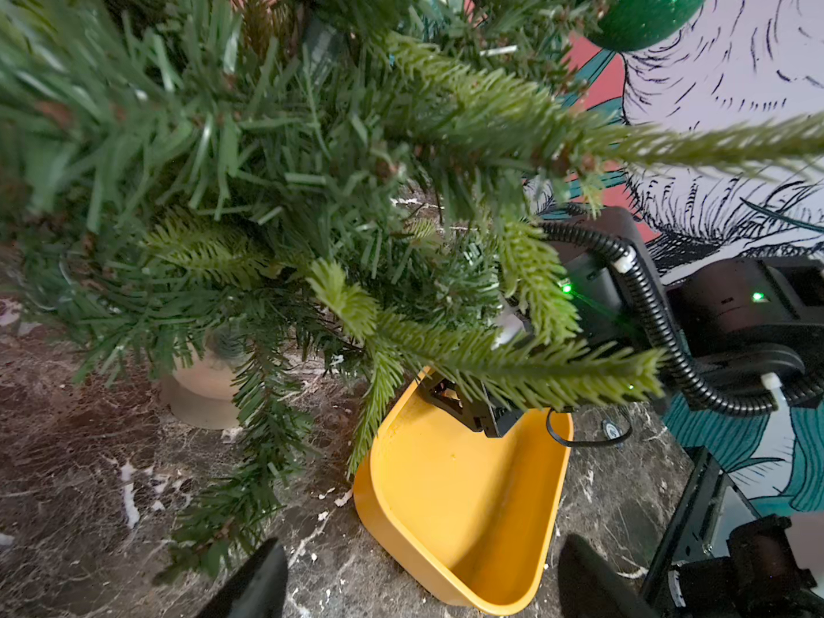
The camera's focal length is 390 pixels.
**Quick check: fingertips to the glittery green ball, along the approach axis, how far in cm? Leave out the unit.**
12.5

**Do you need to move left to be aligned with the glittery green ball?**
no

